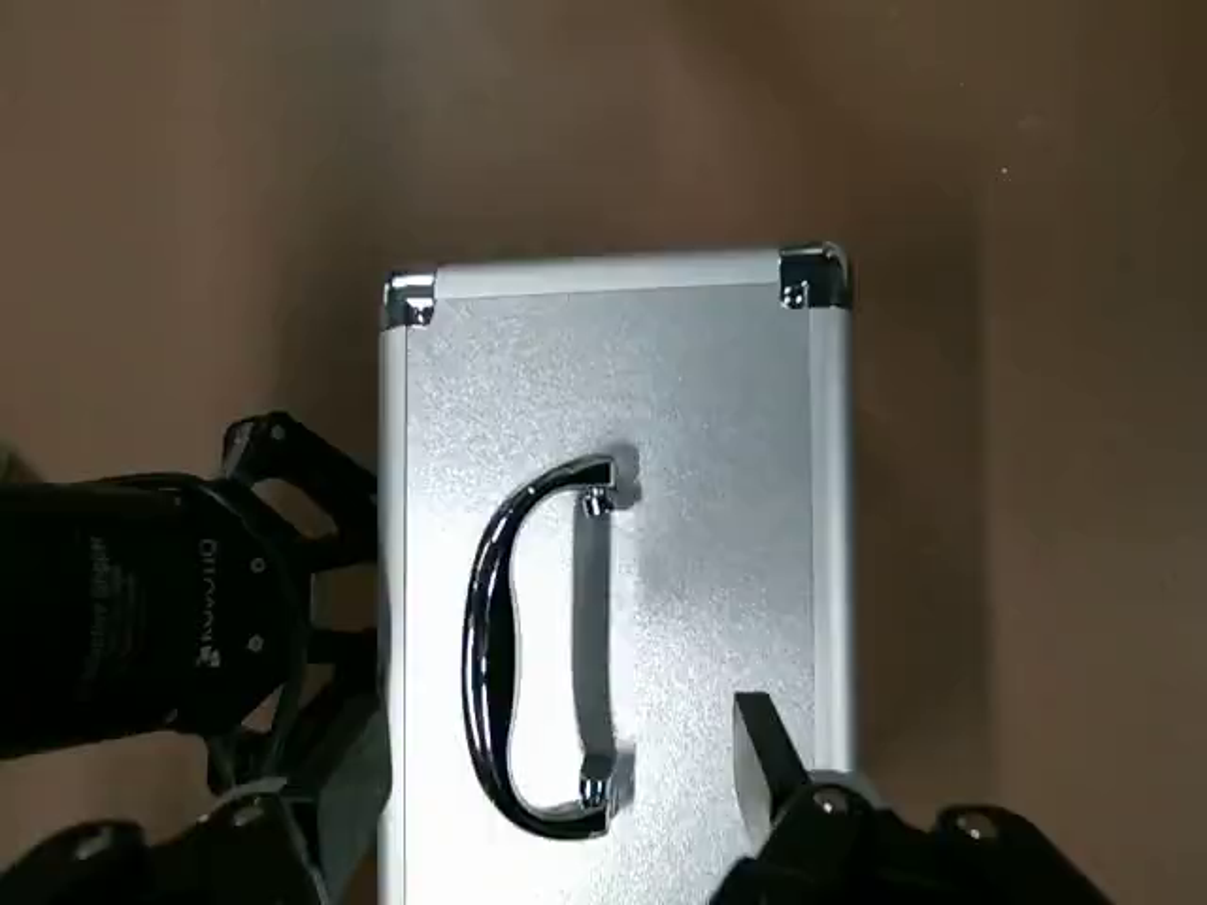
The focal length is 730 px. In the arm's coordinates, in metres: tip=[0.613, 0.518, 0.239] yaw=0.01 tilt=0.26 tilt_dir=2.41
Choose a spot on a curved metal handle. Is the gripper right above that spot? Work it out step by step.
Curved metal handle: pixel (487, 640)
Where the gripper would land: (624, 643)
Gap right in the picture ≈ -0.040 m
Gap up in the picture ≈ 0.001 m
Picture right, in the arm's axes = (cos(yaw), sin(yaw)) = (cos(0.01), sin(0.01)) = (1.000, 0.010)
Picture up, in the arm's axes = (-sin(yaw), cos(yaw)) = (-0.010, 1.000)
Move = gap right × picture right + gap up × picture up = -0.040 × (1.000, 0.010) + 0.001 × (-0.010, 1.000) = (-0.040, 0.001) m
Target = tip + move = (0.613, 0.518) + (-0.040, 0.001) = (0.573, 0.519) m
Distance to move = √((-0.040)² + 0.001²) = 0.040 m
Lined up (within 0.02 m)? 0.040 ≥ 0.02, so no
